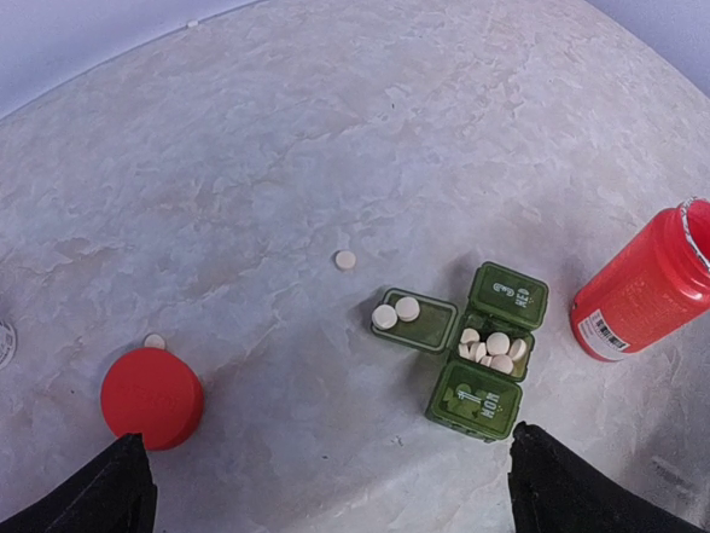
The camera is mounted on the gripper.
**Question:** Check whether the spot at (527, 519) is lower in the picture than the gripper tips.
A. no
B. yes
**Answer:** B

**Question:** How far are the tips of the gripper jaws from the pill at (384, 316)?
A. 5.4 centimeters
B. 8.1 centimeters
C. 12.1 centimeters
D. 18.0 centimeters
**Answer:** C

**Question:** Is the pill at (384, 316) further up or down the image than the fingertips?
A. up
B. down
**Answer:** A

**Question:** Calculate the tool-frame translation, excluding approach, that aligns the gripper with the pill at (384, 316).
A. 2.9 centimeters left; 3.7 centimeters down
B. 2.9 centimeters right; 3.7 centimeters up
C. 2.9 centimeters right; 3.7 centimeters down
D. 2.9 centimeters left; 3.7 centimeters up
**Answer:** C

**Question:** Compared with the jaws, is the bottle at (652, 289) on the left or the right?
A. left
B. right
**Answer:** B

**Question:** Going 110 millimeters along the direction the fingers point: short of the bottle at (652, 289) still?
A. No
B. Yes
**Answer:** A

